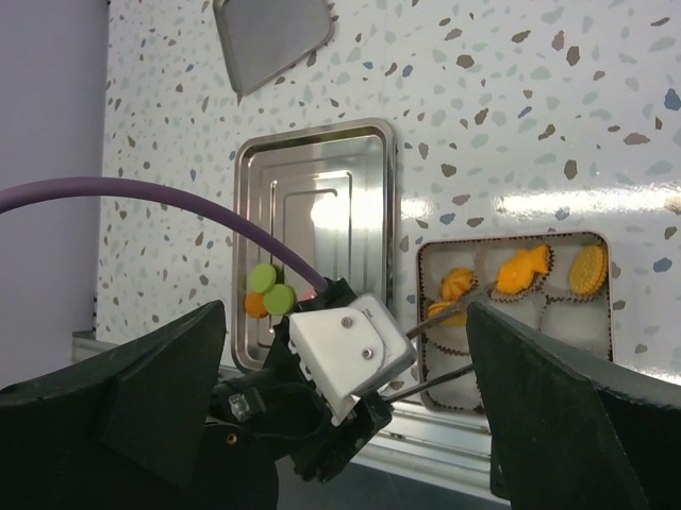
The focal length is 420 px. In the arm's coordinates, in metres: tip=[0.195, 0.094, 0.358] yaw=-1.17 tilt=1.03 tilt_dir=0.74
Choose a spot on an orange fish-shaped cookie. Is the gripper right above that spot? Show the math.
Orange fish-shaped cookie: at (514, 278)
Spot straight below the gripper: (501, 295)
Gap right in the image ≈ 0.018 m
Gap up in the image ≈ 0.019 m
Image right, in the arm's axes = (cos(yaw), sin(yaw)) = (cos(-1.17), sin(-1.17)) = (0.390, -0.921)
Image up, in the arm's axes = (-sin(yaw), cos(yaw)) = (0.921, 0.390)
Move = gap right × image right + gap up × image up = 0.018 × (0.390, -0.921) + 0.019 × (0.921, 0.390) = (0.025, -0.009) m
Goal = tip + move = (0.195, 0.094) + (0.025, -0.009) = (0.220, 0.085) m
Distance to move = √(0.025² + (-0.009)²) = 0.027 m
Lined up (within 0.02 m)? 0.027 ≥ 0.02, so no
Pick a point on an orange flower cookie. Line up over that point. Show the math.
Orange flower cookie: at (458, 282)
Spot straight below the gripper: (501, 295)
Gap right in the image ≈ -0.039 m
Gap up in the image ≈ 0.015 m
Image right, in the arm's axes = (cos(yaw), sin(yaw)) = (cos(-1.17), sin(-1.17)) = (0.390, -0.921)
Image up, in the arm's axes = (-sin(yaw), cos(yaw)) = (0.921, 0.390)
Move = gap right × image right + gap up × image up = -0.039 × (0.390, -0.921) + 0.015 × (0.921, 0.390) = (-0.001, 0.042) m
Goal = tip + move = (0.195, 0.094) + (-0.001, 0.042) = (0.194, 0.136) m
Distance to move = √((-0.001)² + 0.042²) = 0.042 m
Lined up before the move (within 0.02 m)? 0.042 ≥ 0.02, so no
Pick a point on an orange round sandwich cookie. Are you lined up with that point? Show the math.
Orange round sandwich cookie: at (590, 266)
Spot straight below the gripper: (501, 295)
Gap right in the image ≈ 0.084 m
Gap up in the image ≈ 0.029 m
Image right, in the arm's axes = (cos(yaw), sin(yaw)) = (cos(-1.17), sin(-1.17)) = (0.390, -0.921)
Image up, in the arm's axes = (-sin(yaw), cos(yaw)) = (0.921, 0.390)
Move = gap right × image right + gap up × image up = 0.084 × (0.390, -0.921) + 0.029 × (0.921, 0.390) = (0.059, -0.066) m
Goal = tip + move = (0.195, 0.094) + (0.059, -0.066) = (0.254, 0.028) m
Distance to move = √(0.059² + (-0.066)²) = 0.089 m
Lined up (within 0.02 m)? 0.089 ≥ 0.02, so no
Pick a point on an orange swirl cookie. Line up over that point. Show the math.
Orange swirl cookie: at (458, 321)
Spot straight below the gripper: (501, 295)
Gap right in the image ≈ -0.043 m
Gap up in the image ≈ -0.027 m
Image right, in the arm's axes = (cos(yaw), sin(yaw)) = (cos(-1.17), sin(-1.17)) = (0.390, -0.921)
Image up, in the arm's axes = (-sin(yaw), cos(yaw)) = (0.921, 0.390)
Move = gap right × image right + gap up × image up = -0.043 × (0.390, -0.921) + (-0.027) × (0.921, 0.390) = (-0.042, 0.029) m
Goal = tip + move = (0.195, 0.094) + (-0.042, 0.029) = (0.153, 0.123) m
Distance to move = √((-0.042)² + 0.029²) = 0.051 m
Lined up before the move (within 0.02 m)? 0.051 ≥ 0.02, so no
